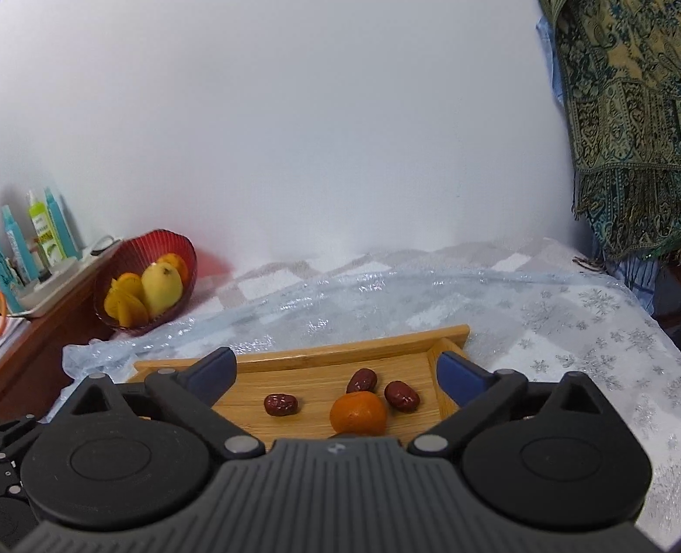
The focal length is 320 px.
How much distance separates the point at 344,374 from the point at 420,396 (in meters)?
0.076

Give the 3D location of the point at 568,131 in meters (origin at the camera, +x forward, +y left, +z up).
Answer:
(0.418, -0.396, 0.252)

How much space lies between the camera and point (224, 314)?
440 millimetres

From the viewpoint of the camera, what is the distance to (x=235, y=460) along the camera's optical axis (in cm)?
5.1

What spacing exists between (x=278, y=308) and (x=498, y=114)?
478 mm

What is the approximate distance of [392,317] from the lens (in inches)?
14.90

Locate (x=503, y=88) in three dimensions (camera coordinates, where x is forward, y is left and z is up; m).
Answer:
(0.429, -0.276, 0.317)

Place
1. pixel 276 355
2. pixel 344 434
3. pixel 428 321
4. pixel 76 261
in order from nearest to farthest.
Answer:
pixel 344 434 → pixel 276 355 → pixel 428 321 → pixel 76 261

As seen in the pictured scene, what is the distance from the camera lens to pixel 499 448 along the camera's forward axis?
0.052 m

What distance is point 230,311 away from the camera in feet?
1.462

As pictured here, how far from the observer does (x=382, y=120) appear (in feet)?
1.597

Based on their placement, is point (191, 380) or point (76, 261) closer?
point (191, 380)

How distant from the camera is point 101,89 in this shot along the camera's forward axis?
462 millimetres

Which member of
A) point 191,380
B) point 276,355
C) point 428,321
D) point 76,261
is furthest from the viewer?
point 76,261

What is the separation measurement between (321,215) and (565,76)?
51.5 centimetres

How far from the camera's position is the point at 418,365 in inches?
11.23

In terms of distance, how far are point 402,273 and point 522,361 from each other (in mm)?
227

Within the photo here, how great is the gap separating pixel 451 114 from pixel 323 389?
460mm

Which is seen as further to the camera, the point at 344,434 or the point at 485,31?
the point at 485,31

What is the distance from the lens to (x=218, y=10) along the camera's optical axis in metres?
0.393

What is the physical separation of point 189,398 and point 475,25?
599 mm

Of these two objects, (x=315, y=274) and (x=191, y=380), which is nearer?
(x=191, y=380)

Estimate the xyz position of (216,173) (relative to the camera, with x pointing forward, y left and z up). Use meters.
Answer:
(0.555, 0.232, 0.193)
